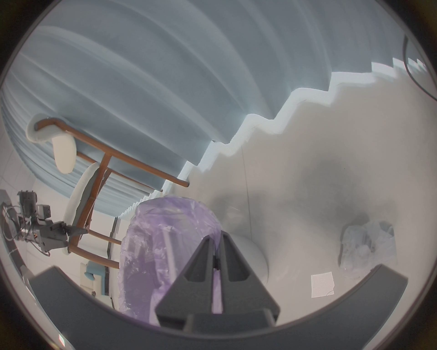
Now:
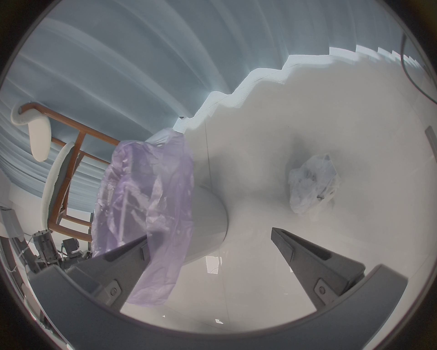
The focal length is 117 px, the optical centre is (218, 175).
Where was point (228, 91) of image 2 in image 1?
[269, 116]
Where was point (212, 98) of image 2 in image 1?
[249, 121]
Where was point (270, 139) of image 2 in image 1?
[325, 183]
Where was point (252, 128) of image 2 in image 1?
[302, 165]
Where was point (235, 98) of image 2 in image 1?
[277, 123]
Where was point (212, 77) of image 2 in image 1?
[252, 100]
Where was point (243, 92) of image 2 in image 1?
[285, 116]
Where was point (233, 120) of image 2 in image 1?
[277, 152]
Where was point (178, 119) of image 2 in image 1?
[211, 142]
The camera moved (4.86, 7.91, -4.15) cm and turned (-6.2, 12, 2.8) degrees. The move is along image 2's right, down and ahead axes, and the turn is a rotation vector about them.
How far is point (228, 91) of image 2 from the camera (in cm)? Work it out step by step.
Same point in image 1: (269, 116)
Lens distortion: too large to triangulate
Estimated depth ≈ 38.3 cm
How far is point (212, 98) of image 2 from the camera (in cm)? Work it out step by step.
Same point in image 1: (249, 121)
Lens distortion: too large to triangulate
Estimated depth ≈ 48.6 cm
